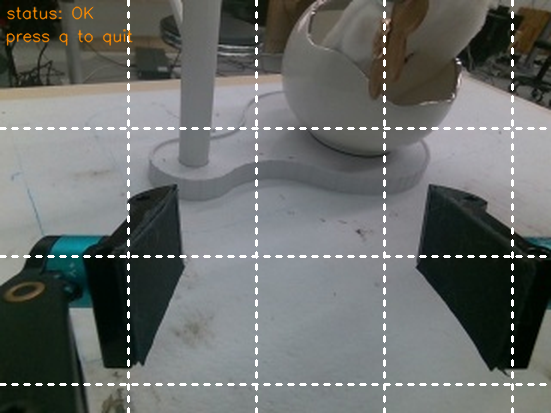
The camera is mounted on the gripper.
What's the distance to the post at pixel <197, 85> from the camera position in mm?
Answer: 220 mm or so.
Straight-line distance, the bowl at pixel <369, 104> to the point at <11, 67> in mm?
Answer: Around 1520 mm.
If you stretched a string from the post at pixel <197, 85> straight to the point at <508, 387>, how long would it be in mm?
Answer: Somewhere around 224 mm.
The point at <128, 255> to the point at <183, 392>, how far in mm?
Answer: The distance is about 97 mm.
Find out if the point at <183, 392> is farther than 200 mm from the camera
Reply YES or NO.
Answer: NO
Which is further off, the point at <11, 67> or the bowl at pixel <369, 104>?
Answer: The point at <11, 67>, by depth.
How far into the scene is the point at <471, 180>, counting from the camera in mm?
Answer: It's about 336 mm away.
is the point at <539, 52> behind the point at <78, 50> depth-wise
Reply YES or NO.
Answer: YES
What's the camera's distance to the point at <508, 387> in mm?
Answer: That's 174 mm.
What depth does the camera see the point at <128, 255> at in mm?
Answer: 71 mm from the camera.
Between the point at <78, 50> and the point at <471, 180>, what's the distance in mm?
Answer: Close to 1687 mm.
